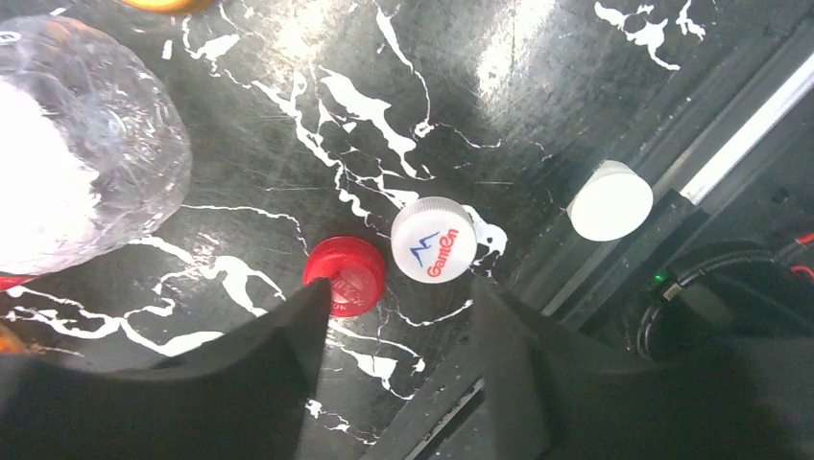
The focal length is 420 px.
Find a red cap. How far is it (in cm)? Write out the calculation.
Position in the image: (346, 261)
Edges: (319, 244), (375, 304)
Apparent size = sqrt((375 - 319)^2 + (304 - 244)^2) = 82 px
True size ≈ 3.2 cm
Distance from the camera = focal length * true size / apparent size = 420 * 3.2 / 82 = 16.4 cm
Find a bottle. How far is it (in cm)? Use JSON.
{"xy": [94, 141], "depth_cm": 9.5}
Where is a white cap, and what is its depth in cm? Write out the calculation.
Position in the image: (433, 237)
Edges: (433, 197), (433, 283)
Apparent size = 283 - 197 = 86 px
True size ≈ 3.2 cm
Distance from the camera = focal length * true size / apparent size = 420 * 3.2 / 86 = 15.6 cm
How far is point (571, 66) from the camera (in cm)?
13.8
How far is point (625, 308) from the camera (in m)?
0.172
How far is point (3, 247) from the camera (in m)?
0.098
